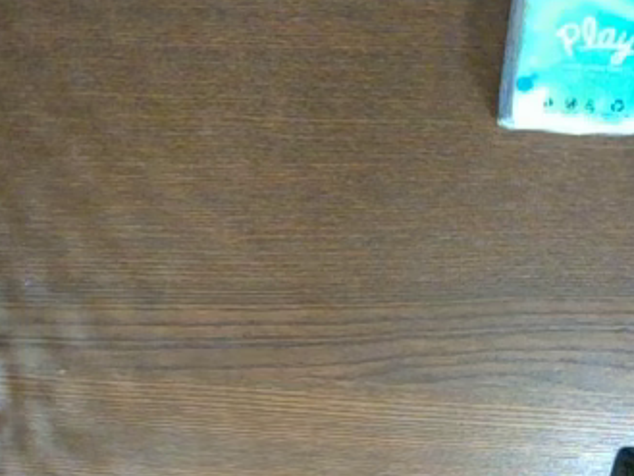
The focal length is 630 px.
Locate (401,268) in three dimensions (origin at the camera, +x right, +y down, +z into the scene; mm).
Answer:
(38, 14, 281)

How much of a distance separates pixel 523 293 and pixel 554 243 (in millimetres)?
26

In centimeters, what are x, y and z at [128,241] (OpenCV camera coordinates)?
(-8.7, 0.2, 28.7)

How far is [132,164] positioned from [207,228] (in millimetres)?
44

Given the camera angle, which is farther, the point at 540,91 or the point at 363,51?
the point at 363,51

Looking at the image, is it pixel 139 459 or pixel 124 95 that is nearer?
pixel 124 95

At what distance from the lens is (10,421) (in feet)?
0.995

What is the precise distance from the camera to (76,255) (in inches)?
11.40

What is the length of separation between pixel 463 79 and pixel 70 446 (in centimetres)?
25.3

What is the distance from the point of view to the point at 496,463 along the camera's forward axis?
291 millimetres

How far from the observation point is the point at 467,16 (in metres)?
0.264

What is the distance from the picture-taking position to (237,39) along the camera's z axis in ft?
0.891

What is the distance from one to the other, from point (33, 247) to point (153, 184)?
0.066 metres

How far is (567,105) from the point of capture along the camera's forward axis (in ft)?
0.787

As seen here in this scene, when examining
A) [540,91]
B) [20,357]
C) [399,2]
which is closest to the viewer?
[540,91]

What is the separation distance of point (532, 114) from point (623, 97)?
3.3cm

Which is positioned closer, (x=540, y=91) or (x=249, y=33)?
(x=540, y=91)

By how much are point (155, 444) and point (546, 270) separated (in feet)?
0.660

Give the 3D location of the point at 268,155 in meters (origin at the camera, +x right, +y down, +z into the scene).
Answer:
(-0.021, -0.036, 0.278)

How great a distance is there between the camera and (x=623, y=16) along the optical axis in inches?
9.21

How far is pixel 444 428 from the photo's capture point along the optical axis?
0.290 meters

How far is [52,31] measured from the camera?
0.906 ft

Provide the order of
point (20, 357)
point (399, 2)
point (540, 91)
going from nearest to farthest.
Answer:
1. point (540, 91)
2. point (399, 2)
3. point (20, 357)
